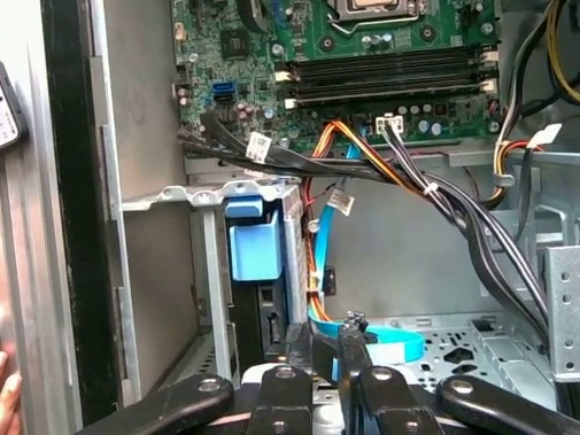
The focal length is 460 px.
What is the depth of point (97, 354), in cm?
20.7
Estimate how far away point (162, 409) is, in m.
0.095
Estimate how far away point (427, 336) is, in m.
0.348
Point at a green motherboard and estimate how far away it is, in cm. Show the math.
Location: (331, 1)
Endpoints: (174, 17), (494, 17)
Size in pixels = 494 − 174 = 320 px
Actual size ≈ 24.3 cm
Distance from the camera = focal length × actual size ÷ size in pixels = 460 × 24.3 ÷ 320 = 34.9 cm
